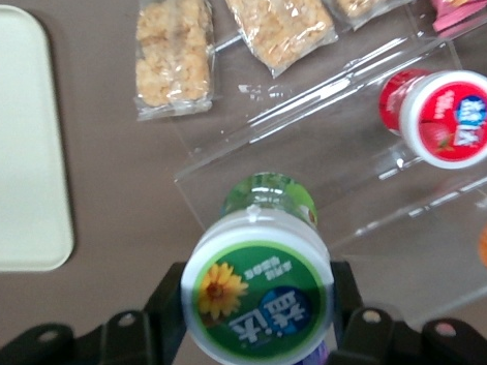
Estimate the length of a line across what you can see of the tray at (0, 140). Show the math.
Physical size ≈ 27.2 cm
Edge pixels: (14, 7), (14, 272)
Size in the image = 272 - 7 = 265 px
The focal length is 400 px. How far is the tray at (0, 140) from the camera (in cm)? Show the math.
Distance = focal length × physical size / size in the image = 400 × 27.2 / 265 = 41.1 cm
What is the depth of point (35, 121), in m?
0.392
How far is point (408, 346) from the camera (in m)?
0.099
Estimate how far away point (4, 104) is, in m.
0.389
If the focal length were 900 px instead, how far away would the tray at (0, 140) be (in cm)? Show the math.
Distance = focal length × physical size / size in the image = 900 × 27.2 / 265 = 92.4 cm
